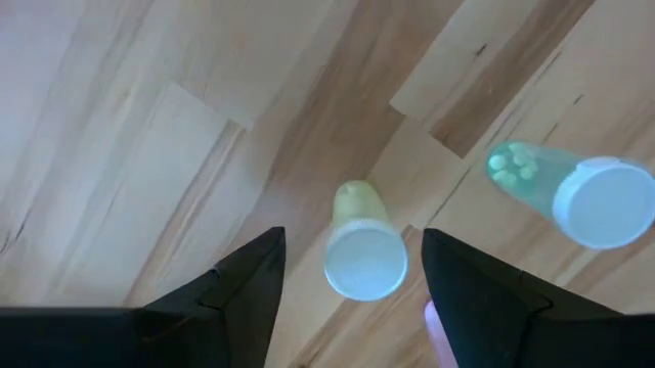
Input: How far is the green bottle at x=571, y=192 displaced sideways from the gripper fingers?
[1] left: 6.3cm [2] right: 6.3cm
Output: 2
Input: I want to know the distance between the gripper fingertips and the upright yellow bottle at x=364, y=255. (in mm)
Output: 9mm.
